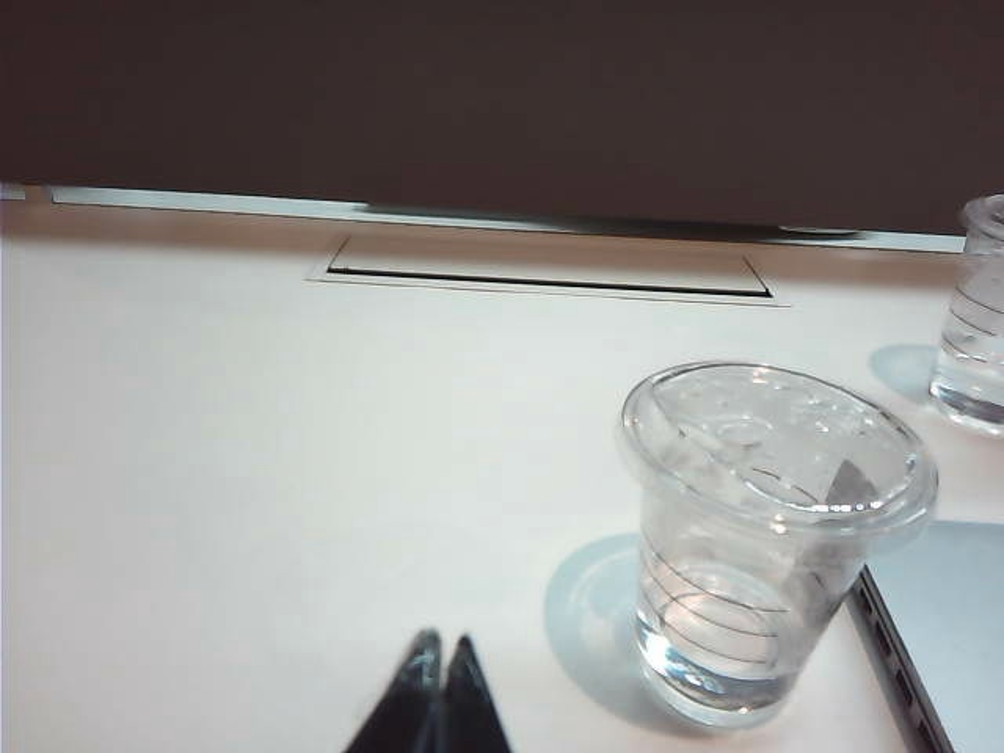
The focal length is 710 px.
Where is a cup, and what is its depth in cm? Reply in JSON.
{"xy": [775, 477], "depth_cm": 23.2}
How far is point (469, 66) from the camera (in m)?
0.67
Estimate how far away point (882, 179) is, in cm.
70.0
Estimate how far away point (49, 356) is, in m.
0.49
